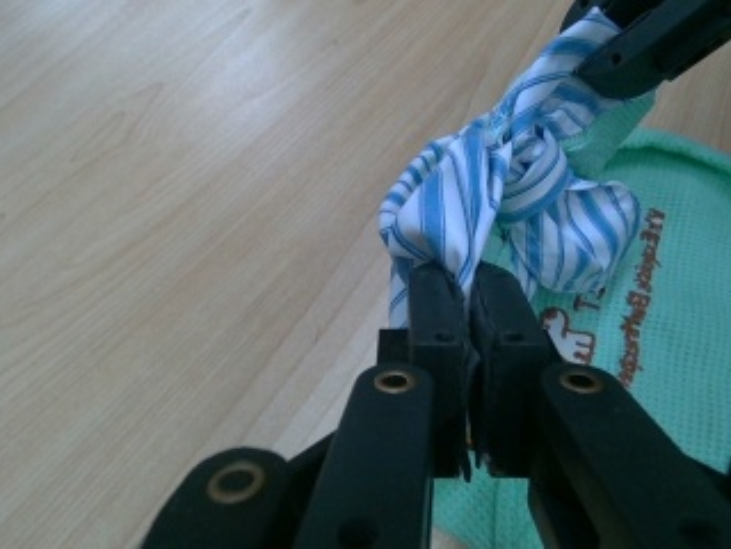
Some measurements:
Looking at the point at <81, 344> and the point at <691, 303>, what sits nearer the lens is the point at <691, 303>.
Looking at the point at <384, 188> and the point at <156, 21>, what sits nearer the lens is the point at <384, 188>.
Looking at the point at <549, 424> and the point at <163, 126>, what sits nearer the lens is the point at <549, 424>.
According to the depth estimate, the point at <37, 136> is 10.4 inches from the camera.
